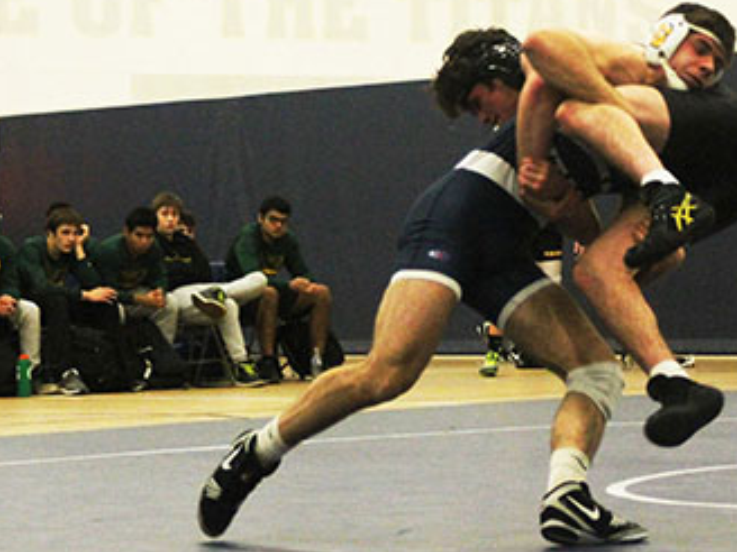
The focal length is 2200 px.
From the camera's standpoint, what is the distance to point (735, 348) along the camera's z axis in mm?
15170

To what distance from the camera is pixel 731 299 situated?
1524cm

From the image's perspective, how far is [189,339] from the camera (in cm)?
1426

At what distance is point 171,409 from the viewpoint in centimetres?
1141

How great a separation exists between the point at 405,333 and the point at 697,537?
871 mm

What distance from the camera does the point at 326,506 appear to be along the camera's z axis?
6243 mm

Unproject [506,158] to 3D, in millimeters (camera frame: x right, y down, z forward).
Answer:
(333, -284, 5298)

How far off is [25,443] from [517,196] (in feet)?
14.0

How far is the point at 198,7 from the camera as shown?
1855 centimetres

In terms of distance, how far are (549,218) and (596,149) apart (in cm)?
41

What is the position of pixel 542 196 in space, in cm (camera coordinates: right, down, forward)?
(40, -19, 511)

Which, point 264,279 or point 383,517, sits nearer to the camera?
point 383,517

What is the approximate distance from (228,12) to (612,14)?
3.88 metres

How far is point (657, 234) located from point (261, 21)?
1388 cm

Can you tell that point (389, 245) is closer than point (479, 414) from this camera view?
No

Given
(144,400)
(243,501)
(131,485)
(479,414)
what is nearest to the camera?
(243,501)

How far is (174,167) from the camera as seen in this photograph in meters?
18.8

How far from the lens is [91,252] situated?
45.0 feet

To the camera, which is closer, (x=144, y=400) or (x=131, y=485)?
(x=131, y=485)

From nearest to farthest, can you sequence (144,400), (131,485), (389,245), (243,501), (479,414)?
(243,501) → (131,485) → (479,414) → (144,400) → (389,245)

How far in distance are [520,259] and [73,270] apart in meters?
8.55

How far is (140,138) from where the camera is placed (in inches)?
750

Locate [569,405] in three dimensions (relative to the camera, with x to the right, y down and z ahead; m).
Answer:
(0.48, 0.31, 5.24)
